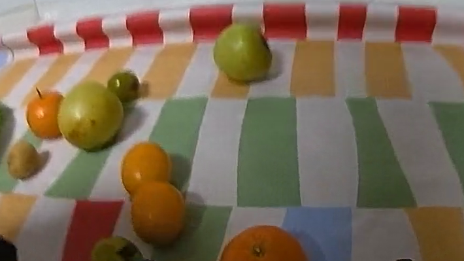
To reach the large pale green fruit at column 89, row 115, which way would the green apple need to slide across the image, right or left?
left
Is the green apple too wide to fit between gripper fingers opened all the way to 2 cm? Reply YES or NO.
YES
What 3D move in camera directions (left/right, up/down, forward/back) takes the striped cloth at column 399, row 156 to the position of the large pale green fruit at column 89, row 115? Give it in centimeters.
left: 21.2; up: 2.9; back: 0.4
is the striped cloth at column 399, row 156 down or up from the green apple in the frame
down
